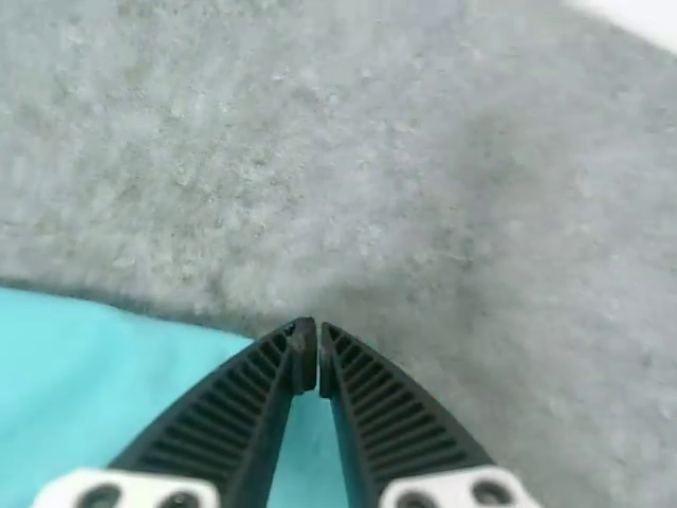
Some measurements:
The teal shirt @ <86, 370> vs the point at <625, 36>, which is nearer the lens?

The teal shirt @ <86, 370> is in front.

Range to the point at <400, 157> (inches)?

Looks like 7.1 in.

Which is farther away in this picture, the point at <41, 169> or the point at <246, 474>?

The point at <41, 169> is the more distant one.

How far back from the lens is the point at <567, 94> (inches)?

Somewhere near 8.2 in.

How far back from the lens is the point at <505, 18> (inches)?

8.2 in, roughly.

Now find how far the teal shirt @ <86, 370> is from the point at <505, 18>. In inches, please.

roughly 8.2 in

